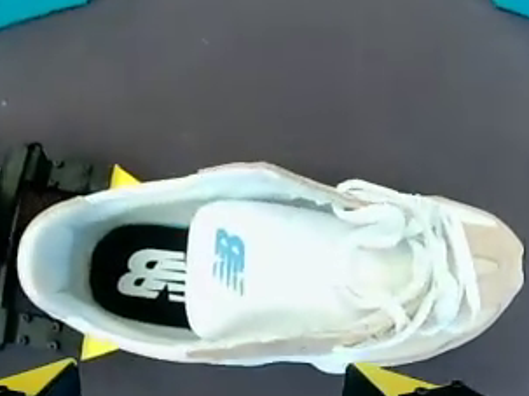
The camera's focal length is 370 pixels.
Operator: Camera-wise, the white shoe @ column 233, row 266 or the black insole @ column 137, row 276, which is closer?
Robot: The white shoe.
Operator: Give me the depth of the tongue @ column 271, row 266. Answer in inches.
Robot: Approx. 6.1 in.
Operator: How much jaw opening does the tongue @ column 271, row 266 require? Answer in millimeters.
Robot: Approx. 56 mm.
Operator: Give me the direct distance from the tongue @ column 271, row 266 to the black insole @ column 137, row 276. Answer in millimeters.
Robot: Approx. 91 mm.
